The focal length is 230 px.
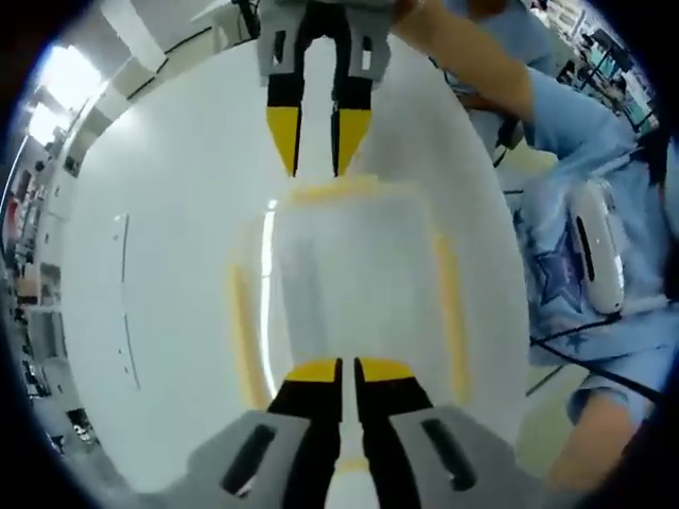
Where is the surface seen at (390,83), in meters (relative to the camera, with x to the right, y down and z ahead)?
(0.069, -0.258, 0.262)

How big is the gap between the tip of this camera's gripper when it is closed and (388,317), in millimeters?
93

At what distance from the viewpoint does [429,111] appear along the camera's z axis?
0.816ft

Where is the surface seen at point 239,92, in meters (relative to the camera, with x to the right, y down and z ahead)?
(-0.181, -0.274, 0.277)

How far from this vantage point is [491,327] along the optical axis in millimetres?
196

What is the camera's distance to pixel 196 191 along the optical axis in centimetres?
24.2

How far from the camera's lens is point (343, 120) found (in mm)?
122

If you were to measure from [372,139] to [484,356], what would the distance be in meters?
0.28

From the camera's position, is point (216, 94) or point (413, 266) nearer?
point (413, 266)

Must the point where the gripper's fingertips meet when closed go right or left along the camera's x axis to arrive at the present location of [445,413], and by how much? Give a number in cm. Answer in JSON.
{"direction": "right", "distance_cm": 3.3}

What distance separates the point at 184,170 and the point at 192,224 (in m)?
0.10

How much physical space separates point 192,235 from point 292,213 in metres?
0.14

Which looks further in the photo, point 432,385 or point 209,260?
point 209,260

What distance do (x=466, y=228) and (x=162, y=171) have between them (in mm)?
446

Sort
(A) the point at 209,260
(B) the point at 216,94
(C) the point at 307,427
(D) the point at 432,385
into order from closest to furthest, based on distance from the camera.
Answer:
1. (C) the point at 307,427
2. (D) the point at 432,385
3. (A) the point at 209,260
4. (B) the point at 216,94

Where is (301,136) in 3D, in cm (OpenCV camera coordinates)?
(-5.4, -14.5, 24.7)

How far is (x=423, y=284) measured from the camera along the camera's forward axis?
209mm

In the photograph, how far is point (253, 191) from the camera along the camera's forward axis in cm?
23.6

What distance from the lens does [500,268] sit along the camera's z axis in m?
0.21

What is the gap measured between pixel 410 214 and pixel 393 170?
0.06m

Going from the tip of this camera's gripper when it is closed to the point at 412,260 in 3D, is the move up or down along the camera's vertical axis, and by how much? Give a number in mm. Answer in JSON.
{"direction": "up", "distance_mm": 43}

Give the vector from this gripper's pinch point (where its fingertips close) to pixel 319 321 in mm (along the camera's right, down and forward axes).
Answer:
(-22, 15, 83)

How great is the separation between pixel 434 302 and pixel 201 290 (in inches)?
10.07

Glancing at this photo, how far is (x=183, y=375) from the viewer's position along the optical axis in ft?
0.65

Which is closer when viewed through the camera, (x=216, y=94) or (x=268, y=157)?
(x=268, y=157)

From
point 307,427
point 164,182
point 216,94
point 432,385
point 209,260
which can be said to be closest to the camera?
point 307,427

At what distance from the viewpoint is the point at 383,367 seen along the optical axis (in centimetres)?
8.8
